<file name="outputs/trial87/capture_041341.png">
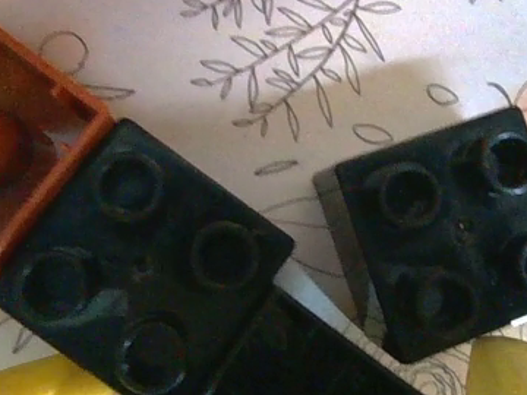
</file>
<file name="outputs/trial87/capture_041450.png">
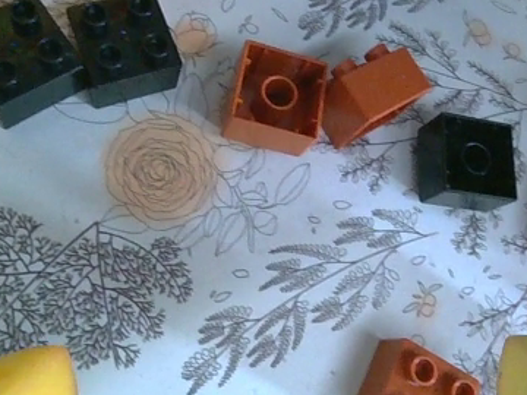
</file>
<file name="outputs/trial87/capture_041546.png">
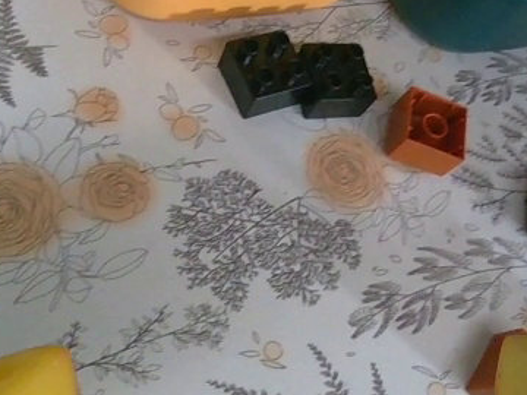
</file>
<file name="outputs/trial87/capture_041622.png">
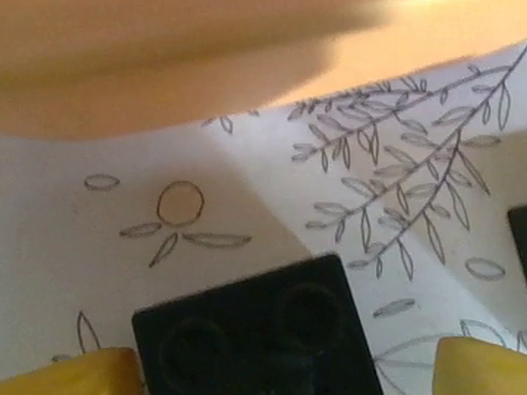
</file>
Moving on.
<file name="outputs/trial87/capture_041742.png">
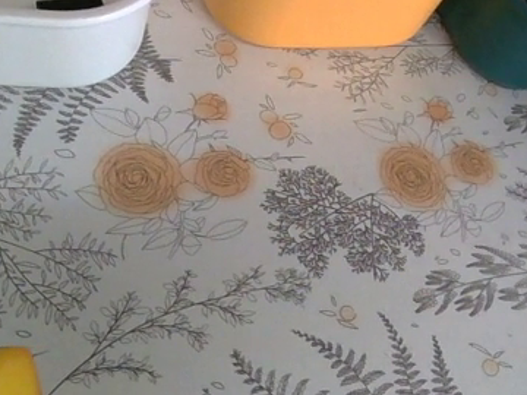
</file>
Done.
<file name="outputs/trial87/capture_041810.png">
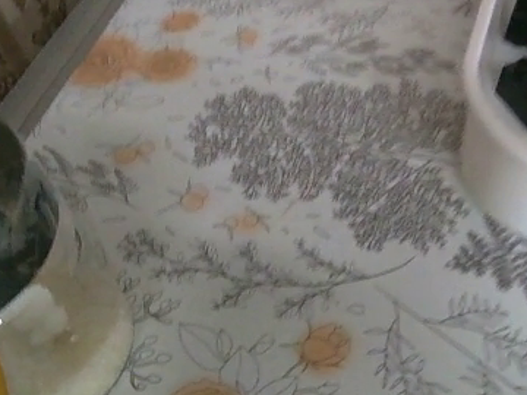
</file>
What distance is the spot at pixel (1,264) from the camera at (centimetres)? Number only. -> 15.0
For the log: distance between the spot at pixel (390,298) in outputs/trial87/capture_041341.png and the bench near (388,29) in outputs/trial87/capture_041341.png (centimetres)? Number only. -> 5.2
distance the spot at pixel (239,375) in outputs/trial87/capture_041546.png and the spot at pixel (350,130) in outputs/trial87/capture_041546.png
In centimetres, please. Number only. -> 12.7
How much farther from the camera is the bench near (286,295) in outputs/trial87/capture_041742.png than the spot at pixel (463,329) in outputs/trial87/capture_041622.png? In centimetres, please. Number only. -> 16.0
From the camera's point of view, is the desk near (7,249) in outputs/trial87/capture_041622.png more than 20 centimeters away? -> No
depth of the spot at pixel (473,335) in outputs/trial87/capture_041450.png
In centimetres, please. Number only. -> 22.0
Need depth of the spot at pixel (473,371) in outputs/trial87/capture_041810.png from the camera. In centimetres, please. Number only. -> 21.9
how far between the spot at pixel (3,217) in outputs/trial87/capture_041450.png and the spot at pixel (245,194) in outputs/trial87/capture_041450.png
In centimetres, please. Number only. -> 8.2
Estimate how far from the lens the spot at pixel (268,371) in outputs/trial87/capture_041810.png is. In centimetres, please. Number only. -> 22.6
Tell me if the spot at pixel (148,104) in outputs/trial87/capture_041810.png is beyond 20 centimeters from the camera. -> Yes
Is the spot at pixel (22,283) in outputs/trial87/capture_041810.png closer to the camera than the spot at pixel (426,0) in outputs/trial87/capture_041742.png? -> Yes
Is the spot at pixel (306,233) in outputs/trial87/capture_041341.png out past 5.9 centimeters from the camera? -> Yes
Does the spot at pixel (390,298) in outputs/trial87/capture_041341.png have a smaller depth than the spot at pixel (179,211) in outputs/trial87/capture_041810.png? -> Yes
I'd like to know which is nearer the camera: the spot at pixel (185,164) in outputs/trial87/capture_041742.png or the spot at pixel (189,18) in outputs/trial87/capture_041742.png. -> spot at pixel (185,164) in outputs/trial87/capture_041742.png
